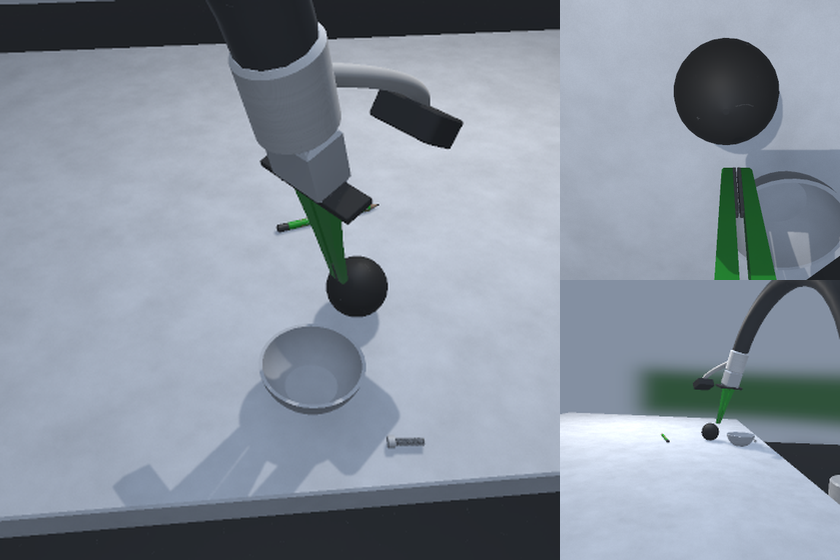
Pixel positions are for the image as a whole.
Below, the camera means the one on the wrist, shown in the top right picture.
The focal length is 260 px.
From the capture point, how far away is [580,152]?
20.1 cm

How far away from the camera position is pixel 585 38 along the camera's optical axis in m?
0.163

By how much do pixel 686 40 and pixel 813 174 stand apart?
0.132 metres

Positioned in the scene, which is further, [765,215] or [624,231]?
[624,231]

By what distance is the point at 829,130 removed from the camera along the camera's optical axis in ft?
0.574

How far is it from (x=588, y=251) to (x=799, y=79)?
240 millimetres

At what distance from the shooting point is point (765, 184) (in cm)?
15.9

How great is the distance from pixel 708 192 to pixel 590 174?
9.5 centimetres

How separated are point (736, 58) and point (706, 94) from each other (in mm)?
21

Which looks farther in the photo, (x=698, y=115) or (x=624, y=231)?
(x=624, y=231)

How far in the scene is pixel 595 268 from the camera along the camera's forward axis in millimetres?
263

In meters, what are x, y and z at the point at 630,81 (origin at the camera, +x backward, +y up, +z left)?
(-0.173, 0.038, 0.046)

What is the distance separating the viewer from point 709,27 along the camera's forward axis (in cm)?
15.3

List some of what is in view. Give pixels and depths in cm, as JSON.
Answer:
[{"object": "bowl", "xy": [798, 219], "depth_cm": 20.5}, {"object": "ball", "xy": [726, 91], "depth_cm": 11.3}]

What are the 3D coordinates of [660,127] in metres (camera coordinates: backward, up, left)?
(-0.186, 0.009, 0.028)

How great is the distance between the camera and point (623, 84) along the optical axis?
17.4 centimetres

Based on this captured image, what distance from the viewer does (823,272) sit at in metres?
1.505

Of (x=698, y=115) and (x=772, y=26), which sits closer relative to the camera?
(x=698, y=115)
